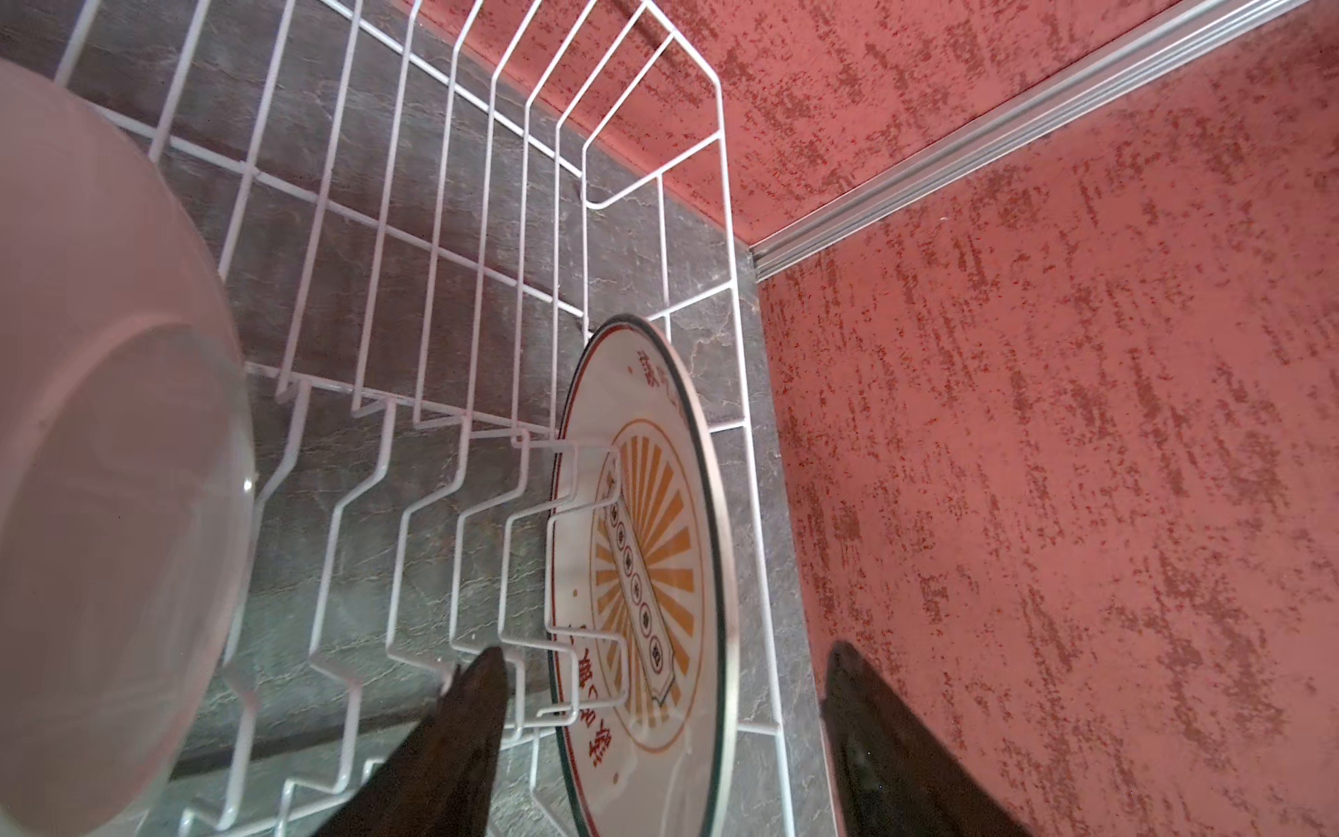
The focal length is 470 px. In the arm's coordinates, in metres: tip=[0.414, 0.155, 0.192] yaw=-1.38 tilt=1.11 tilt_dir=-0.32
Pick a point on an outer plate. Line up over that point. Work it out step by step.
Outer plate: pixel (639, 556)
Spot straight below the gripper: (390, 656)
Offset right in the picture ≈ 0.060 m
Offset up in the picture ≈ 0.037 m
Picture right, in the arm's axes = (cos(yaw), sin(yaw)) = (cos(-1.38), sin(-1.38)) = (0.190, -0.982)
Picture up, in the arm's axes = (-sin(yaw), cos(yaw)) = (0.982, 0.190)
Move = offset right · picture right + offset up · picture up = 0.060 · (0.190, -0.982) + 0.037 · (0.982, 0.190) = (0.048, -0.052) m
Goal = tip + move = (0.414, 0.155) + (0.048, -0.052) = (0.462, 0.103) m
Distance to move = √(0.048² + (-0.052)²) = 0.071 m
Lined up before the move (within 0.02 m)? 0.071 ≥ 0.02, so no
